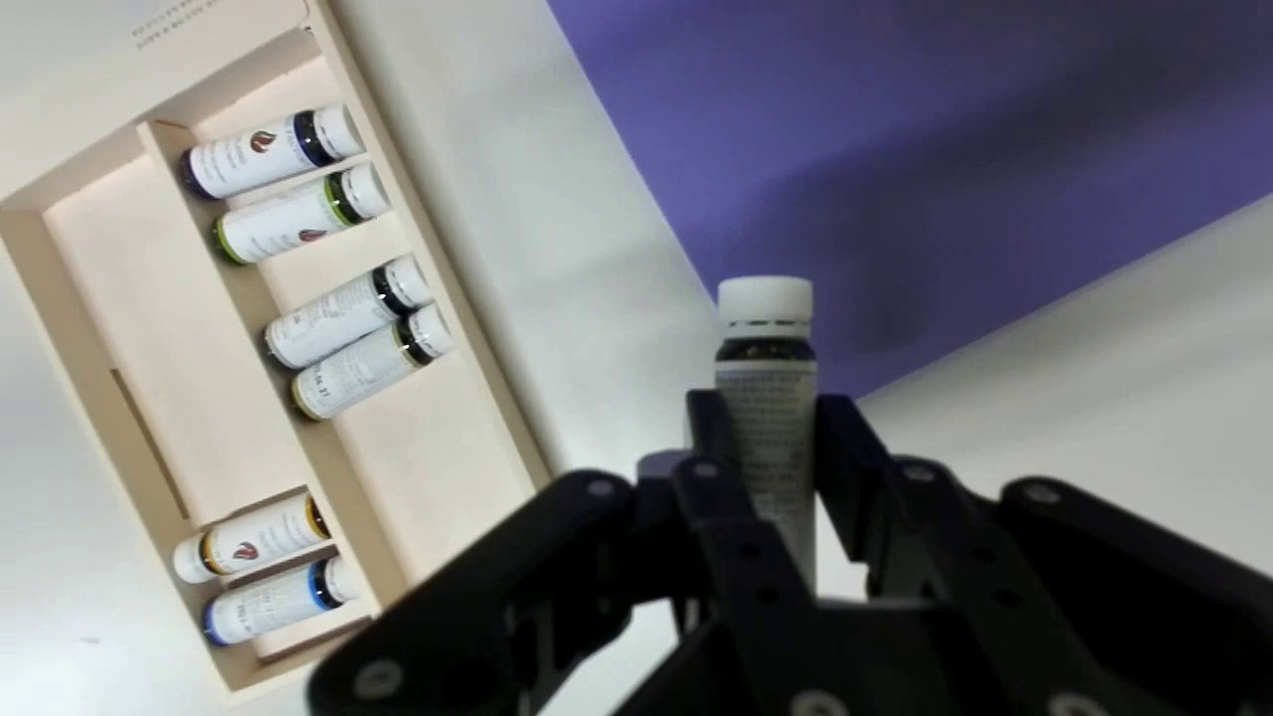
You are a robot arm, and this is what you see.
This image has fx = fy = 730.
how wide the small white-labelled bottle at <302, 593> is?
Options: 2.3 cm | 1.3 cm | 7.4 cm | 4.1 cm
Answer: 2.3 cm
